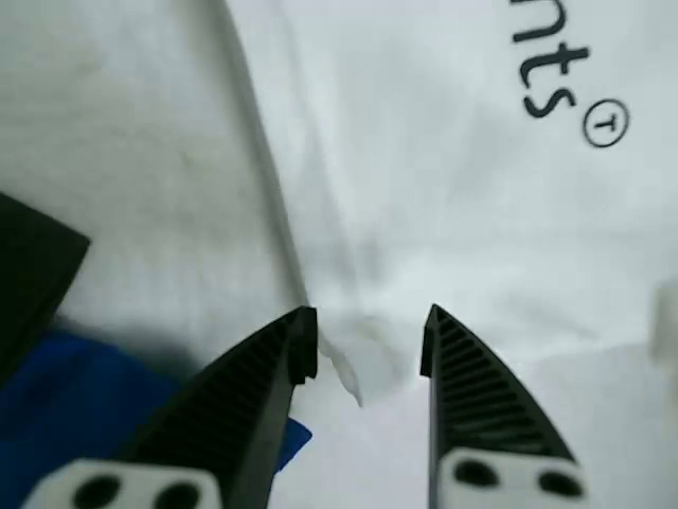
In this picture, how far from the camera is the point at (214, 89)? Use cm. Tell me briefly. 12.6 centimeters.
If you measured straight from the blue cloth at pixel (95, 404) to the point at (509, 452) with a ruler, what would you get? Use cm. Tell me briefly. Around 11.0 centimeters, point to point.
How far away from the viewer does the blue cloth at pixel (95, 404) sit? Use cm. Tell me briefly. About 13.5 centimeters from the camera.
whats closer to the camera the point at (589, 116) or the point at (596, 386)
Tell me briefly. That's the point at (589, 116).
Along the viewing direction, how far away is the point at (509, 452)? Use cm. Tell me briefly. 7.9 centimeters from the camera.
